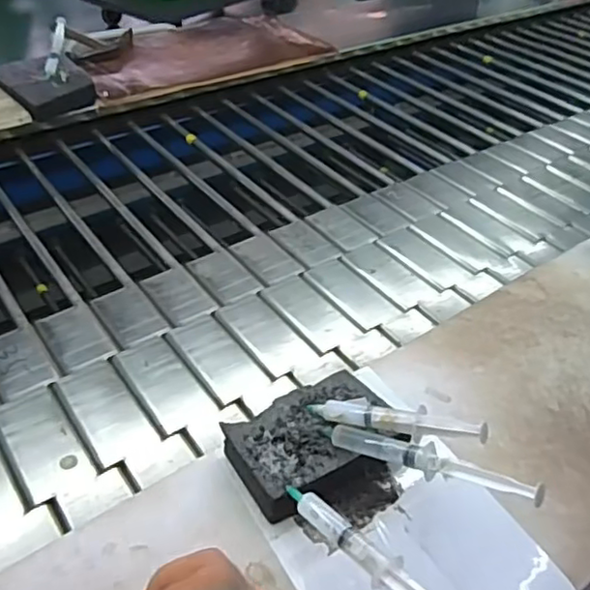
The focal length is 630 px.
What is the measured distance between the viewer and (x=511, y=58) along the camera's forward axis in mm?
1491

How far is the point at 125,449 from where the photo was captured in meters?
0.59

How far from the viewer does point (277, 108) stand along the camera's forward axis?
1191mm

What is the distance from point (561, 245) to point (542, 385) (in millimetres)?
361

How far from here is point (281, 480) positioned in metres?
0.47

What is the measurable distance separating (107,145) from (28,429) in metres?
0.58

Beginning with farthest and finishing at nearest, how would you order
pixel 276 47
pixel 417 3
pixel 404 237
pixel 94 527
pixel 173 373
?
pixel 417 3 > pixel 276 47 > pixel 404 237 > pixel 173 373 > pixel 94 527

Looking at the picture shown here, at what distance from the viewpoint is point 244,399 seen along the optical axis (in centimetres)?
63.8

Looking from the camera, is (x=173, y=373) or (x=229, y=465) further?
(x=173, y=373)

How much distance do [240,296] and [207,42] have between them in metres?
0.74

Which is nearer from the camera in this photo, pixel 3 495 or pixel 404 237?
pixel 3 495

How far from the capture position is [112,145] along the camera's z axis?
104.2 cm

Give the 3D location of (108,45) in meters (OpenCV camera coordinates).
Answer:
(-0.350, -0.468, 1.188)

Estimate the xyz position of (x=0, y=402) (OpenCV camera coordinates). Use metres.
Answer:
(-0.289, 0.106, 0.622)

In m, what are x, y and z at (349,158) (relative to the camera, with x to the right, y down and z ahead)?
(0.095, -0.237, 1.096)

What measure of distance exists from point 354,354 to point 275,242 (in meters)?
0.22

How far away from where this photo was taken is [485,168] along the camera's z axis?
1043mm

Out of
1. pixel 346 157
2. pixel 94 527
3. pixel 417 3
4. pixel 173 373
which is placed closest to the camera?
pixel 94 527

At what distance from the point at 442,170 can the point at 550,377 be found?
51.4 cm

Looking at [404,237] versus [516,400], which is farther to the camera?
[404,237]

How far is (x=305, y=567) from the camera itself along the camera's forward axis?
1.500 feet

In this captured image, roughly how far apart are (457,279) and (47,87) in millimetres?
698

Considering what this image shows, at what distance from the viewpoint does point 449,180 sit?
3.305ft
